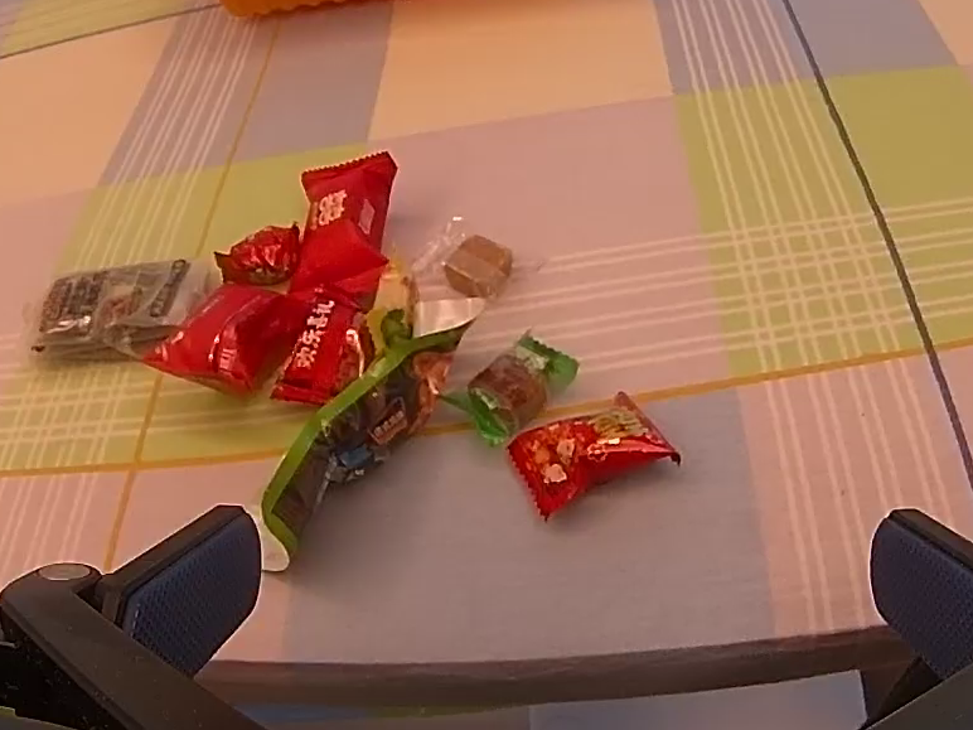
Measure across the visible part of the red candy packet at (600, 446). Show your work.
Real size ≈ 4.5 cm
Endpoints: (523, 480), (652, 424)
Size in the image = √((652 − 523)² + (480 − 424)²) = 141 px
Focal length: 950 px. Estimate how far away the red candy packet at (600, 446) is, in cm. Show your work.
Depth = focal length × real size / size in the image = 950 × 4.5 / 141 = 30.3 cm
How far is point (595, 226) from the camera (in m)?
0.388
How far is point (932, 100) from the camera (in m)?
0.425
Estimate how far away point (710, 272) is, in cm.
36.2
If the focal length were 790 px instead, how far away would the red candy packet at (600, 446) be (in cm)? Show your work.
Depth = focal length × real size / size in the image = 790 × 4.5 / 141 = 25.2 cm
